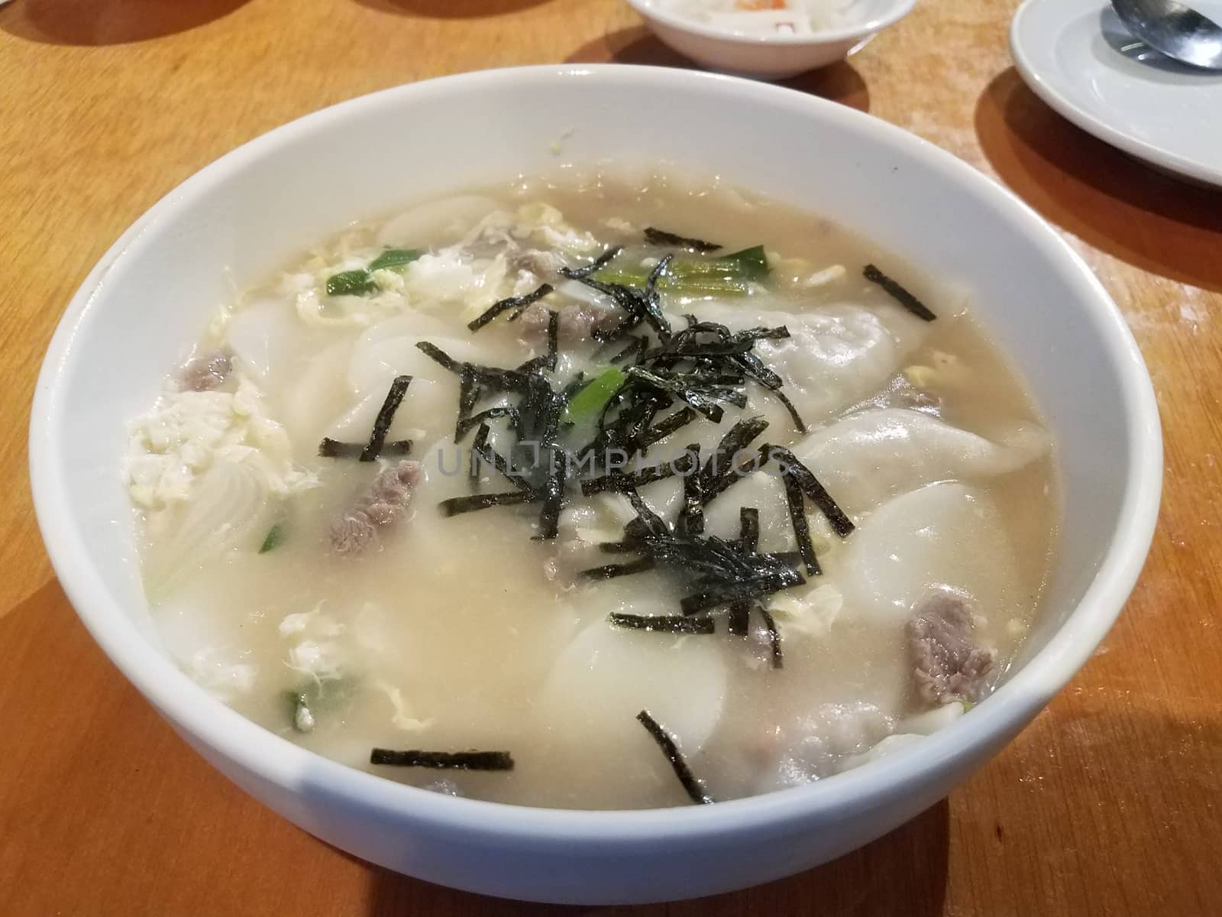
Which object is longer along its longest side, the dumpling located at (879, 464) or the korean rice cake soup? The korean rice cake soup
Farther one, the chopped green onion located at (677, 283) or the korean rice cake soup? The chopped green onion
